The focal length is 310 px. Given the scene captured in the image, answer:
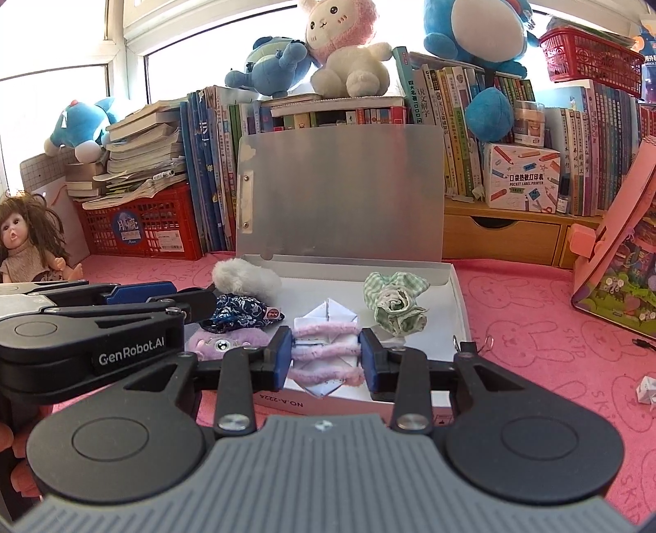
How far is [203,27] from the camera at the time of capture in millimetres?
547

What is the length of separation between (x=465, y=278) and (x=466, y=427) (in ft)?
1.30

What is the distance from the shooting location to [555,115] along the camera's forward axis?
1.069 feet

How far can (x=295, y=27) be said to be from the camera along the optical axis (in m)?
0.53

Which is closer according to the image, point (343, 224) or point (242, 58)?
point (343, 224)

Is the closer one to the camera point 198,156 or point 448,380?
point 448,380

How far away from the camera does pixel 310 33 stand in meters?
0.45

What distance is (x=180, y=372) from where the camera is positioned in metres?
0.07

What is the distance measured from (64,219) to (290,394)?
706 mm

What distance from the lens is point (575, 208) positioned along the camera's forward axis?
0.36 m

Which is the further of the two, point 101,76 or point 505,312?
point 101,76

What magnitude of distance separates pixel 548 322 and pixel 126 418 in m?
0.40

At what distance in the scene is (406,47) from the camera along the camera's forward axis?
36.5 centimetres

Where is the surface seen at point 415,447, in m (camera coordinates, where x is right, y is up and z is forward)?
(0.017, -0.035, 0.048)

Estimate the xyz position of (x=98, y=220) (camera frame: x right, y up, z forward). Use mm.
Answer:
(-532, 97, 567)

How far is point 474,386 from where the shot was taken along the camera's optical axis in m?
0.07

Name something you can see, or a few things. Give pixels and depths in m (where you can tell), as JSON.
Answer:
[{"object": "doll", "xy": [29, 242]}, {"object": "green checked cloth", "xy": [396, 306], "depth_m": 0.271}, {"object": "blue patterned pouch", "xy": [242, 310], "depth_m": 0.305}]

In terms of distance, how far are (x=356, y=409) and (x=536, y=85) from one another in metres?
0.53
